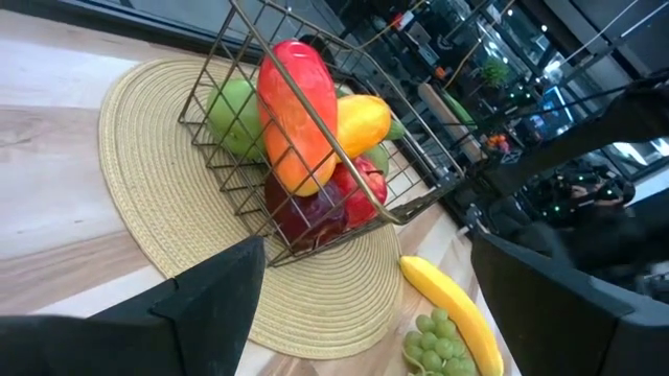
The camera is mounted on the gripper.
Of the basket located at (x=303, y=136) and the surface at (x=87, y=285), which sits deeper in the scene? basket located at (x=303, y=136)
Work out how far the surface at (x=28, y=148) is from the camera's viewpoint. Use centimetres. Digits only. 19.7
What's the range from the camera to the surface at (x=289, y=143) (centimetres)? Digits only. 23.8
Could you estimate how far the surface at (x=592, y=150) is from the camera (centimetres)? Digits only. 54.1
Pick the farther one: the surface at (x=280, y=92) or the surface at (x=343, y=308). surface at (x=343, y=308)
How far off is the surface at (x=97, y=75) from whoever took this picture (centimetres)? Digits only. 26.5
